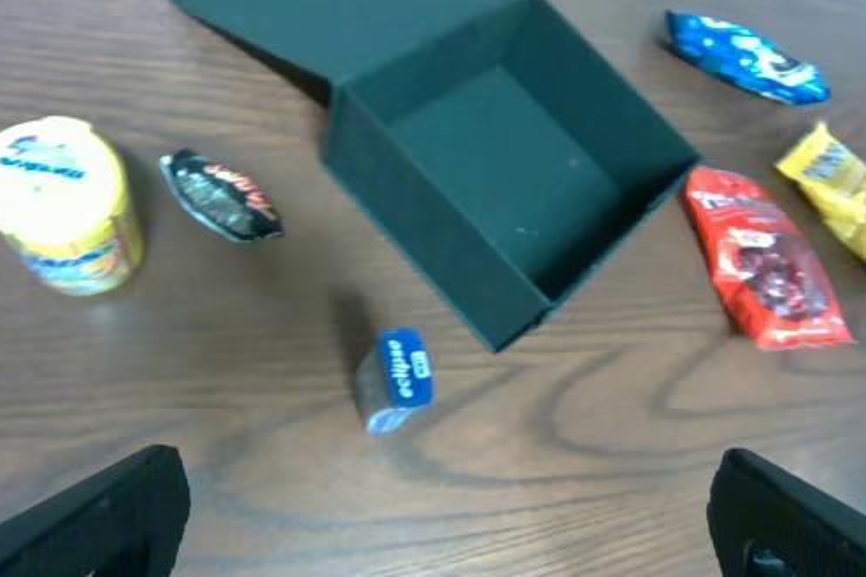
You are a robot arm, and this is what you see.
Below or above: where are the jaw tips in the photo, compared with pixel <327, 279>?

The jaw tips appear below pixel <327, 279> in the photo.

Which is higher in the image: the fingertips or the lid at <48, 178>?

The lid at <48, 178> is higher in the image.

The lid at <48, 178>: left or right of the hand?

Looks like left.

